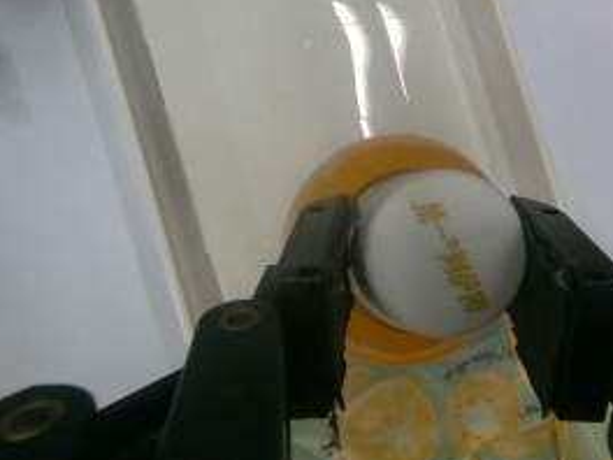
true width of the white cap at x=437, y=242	1.2 inches.
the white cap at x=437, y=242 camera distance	3.5 inches.
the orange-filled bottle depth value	5.1 inches.
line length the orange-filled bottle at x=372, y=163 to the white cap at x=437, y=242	1.9 inches.
